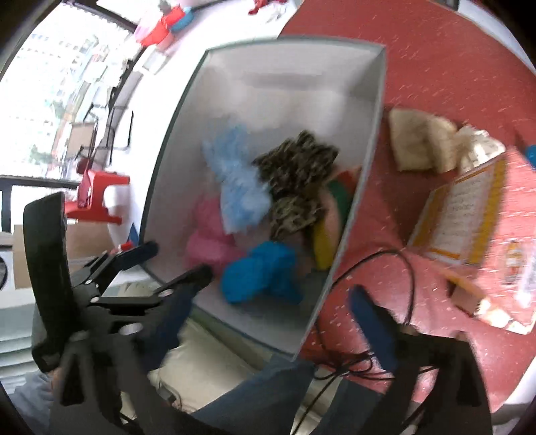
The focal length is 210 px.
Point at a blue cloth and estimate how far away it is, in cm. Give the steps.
Location: (261, 274)
Edge pixels: (261, 244), (261, 294)
Span in the image = 294 - 244 = 50 px
Real span: about 4.5 cm
Distance from the camera = focal length * real span / span in the image = 210 * 4.5 / 50 = 18.9 cm
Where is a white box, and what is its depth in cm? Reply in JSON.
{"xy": [290, 106], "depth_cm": 22.1}
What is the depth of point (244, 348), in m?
0.51
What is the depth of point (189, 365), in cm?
40.6
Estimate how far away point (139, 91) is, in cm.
130.7
